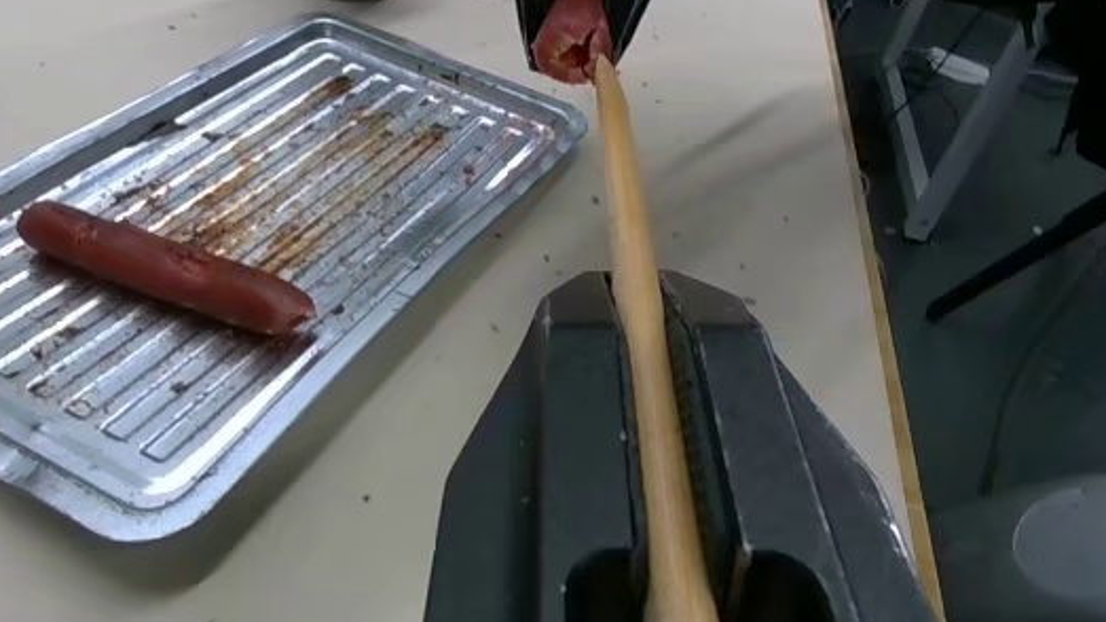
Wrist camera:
Input: Find the true width of the sausage @ x=132, y=257. (Unit: inches)
Output: Around 0.7 in, I'd say.
Input: Please, the length of the sausage @ x=132, y=257 (inches)?
Output: Best guess, 3.6 in.
Input: From this vantage point, how far off is the sausage @ x=132, y=257 (inches)?
Output: Estimated at 9.3 in.
